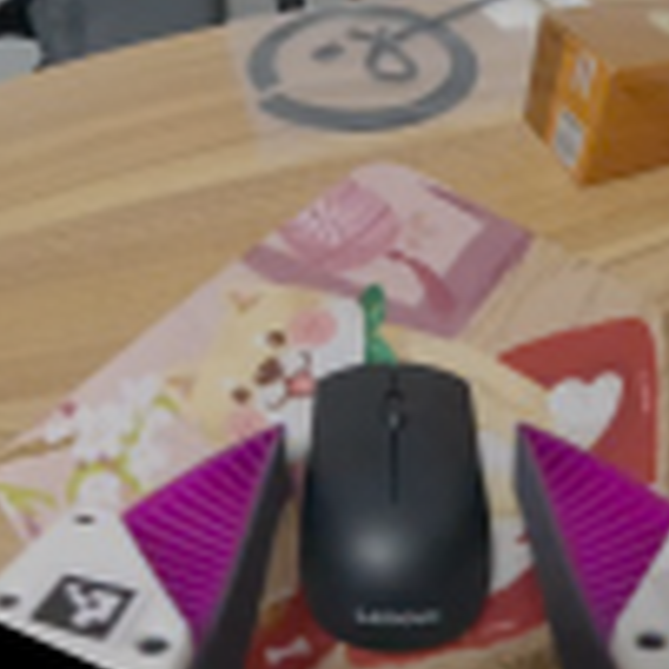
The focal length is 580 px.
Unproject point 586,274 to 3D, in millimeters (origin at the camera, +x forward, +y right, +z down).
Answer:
(249, 115, -25)

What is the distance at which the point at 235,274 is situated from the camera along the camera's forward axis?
0.842 feet

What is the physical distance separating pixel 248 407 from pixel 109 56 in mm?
314

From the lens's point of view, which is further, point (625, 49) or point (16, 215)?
point (16, 215)

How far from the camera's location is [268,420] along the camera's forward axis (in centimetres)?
21.7

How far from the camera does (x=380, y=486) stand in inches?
6.77

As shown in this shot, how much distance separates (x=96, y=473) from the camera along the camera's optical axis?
0.20 metres

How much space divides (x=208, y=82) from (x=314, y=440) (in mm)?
264

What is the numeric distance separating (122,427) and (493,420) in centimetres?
14.2

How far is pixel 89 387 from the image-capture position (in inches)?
8.88

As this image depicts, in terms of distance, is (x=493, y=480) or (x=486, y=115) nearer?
(x=493, y=480)

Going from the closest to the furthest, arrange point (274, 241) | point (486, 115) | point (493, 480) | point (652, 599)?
point (652, 599) → point (493, 480) → point (274, 241) → point (486, 115)

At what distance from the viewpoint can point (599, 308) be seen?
0.783 ft

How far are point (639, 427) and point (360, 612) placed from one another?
0.426 feet

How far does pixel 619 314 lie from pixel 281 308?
148 mm

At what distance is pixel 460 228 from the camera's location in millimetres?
268

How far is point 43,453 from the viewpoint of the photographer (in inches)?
8.20

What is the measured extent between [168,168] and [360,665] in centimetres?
25.9

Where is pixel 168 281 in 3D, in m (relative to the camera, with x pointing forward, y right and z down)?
(0.258, -0.076, -0.022)

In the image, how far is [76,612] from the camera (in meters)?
0.08

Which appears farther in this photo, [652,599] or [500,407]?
[500,407]

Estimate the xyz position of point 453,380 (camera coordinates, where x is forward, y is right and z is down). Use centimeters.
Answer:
(20.9, 4.3, 1.8)

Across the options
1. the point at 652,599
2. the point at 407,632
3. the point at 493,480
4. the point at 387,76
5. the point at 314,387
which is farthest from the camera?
the point at 387,76
